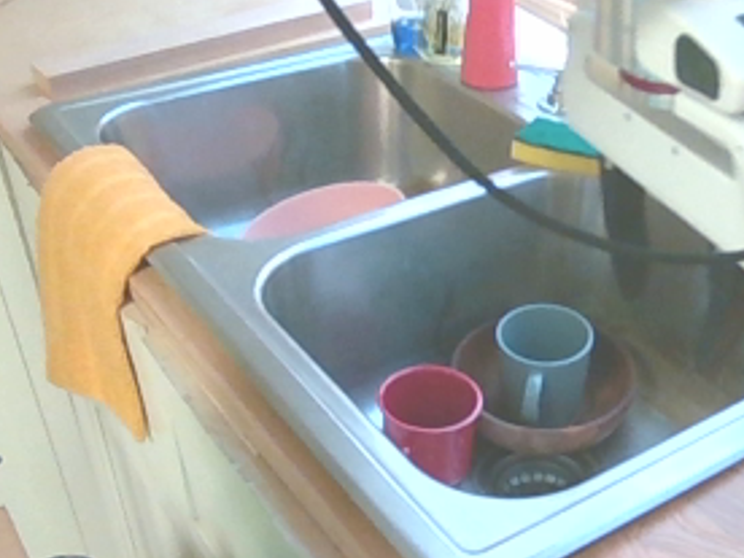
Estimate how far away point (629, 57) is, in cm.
48.7
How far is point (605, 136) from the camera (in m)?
0.583
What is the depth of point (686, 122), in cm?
50.8
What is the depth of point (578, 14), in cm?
57.1
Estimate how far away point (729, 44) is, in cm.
44.4
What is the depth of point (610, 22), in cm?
48.8
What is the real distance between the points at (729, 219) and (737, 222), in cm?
0.6
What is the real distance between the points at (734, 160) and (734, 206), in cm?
2.1
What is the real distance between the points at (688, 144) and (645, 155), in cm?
4.4
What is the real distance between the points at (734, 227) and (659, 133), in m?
0.070
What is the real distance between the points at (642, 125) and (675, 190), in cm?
3.9
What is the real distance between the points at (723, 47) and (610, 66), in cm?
12.4
